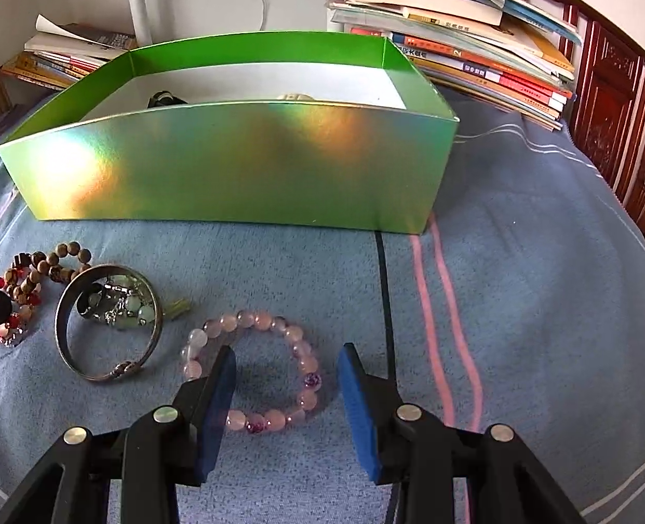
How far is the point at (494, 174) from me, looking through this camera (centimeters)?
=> 22.9 centimeters
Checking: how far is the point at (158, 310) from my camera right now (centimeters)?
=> 13.1 centimeters
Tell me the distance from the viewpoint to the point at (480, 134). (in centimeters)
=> 26.7 centimeters
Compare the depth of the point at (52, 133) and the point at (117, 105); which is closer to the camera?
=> the point at (52, 133)
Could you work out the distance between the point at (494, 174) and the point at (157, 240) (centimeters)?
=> 25.2 centimeters
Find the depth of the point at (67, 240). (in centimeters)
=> 16.6 centimeters
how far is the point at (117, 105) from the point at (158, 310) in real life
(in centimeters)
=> 25.7 centimeters
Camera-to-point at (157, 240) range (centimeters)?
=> 16.8 centimeters
